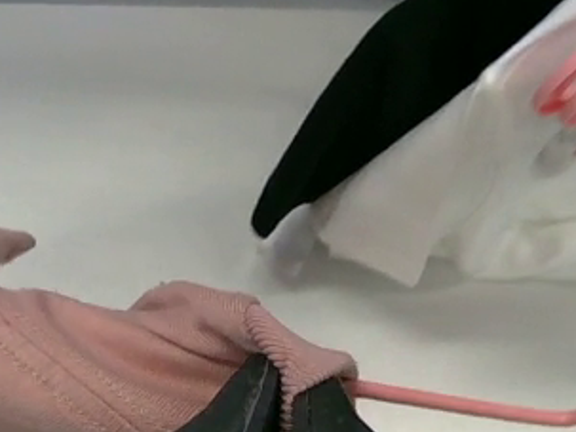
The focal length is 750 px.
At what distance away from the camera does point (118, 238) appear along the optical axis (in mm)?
616

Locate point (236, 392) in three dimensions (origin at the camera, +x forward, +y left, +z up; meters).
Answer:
(0.117, 0.008, -0.028)

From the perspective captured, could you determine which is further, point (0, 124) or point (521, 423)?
point (0, 124)

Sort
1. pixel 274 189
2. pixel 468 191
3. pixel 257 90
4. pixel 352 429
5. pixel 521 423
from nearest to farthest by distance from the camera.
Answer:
pixel 352 429 < pixel 468 191 < pixel 274 189 < pixel 521 423 < pixel 257 90

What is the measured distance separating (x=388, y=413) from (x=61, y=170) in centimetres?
33.9

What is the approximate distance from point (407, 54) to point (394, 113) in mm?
43

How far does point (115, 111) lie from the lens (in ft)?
2.21

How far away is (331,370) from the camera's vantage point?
128mm

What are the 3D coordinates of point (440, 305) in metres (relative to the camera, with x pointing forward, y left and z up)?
(0.628, -0.130, -0.077)

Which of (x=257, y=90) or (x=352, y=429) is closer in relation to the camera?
(x=352, y=429)

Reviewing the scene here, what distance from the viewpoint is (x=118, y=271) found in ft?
1.98

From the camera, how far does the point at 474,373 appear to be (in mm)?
602

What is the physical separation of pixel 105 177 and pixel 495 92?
0.37 meters

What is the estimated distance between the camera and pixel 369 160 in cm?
49.7

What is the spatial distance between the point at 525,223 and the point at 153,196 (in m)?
0.32

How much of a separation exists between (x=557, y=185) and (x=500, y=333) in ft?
0.45

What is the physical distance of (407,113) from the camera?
0.45 m

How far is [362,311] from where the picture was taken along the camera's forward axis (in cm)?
61.6

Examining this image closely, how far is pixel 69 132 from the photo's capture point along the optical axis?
2.158 feet

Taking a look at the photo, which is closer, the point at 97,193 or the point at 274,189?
the point at 274,189

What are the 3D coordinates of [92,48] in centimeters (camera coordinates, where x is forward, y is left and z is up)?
(70.3, 17.9, 15.2)

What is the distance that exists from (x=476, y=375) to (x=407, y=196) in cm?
20.7

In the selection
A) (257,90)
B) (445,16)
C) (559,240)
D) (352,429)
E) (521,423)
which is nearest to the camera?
(352,429)
